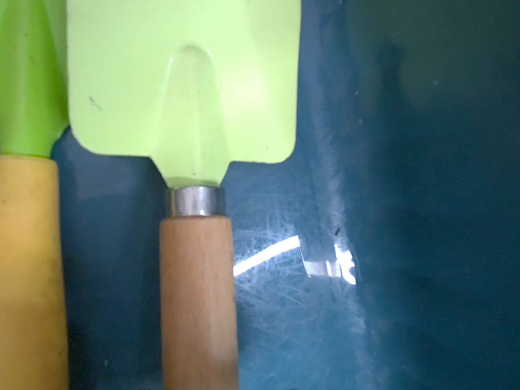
Would light from a torch held at the yellow-handled shovel @ column 14, row 320 have to travel right or left across the picture to reach the wooden-handled shovel @ column 198, row 311?
Answer:
Right
If the wooden-handled shovel @ column 198, row 311 tows the yellow-handled shovel @ column 14, row 320 behind it, which way is the pair heading in the image, left or right?
Answer:
Right
